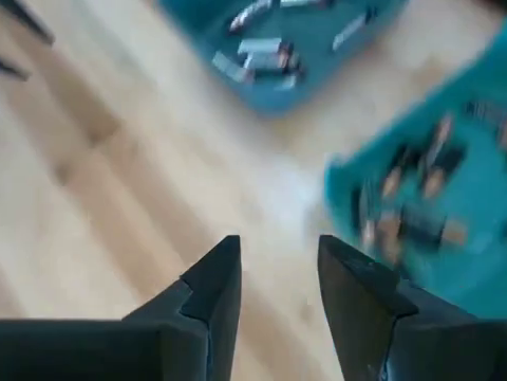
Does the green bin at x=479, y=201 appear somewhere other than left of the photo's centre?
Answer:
Yes.
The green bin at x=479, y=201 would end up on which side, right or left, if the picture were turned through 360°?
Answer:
Right.
